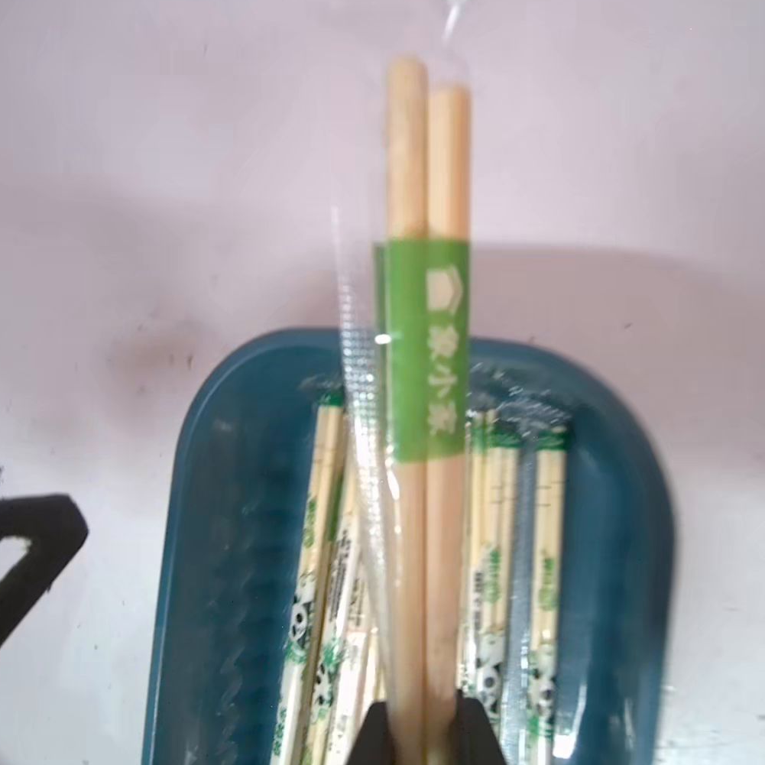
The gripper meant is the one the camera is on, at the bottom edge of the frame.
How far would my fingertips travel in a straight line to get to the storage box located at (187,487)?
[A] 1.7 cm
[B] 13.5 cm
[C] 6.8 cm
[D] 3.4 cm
[B]
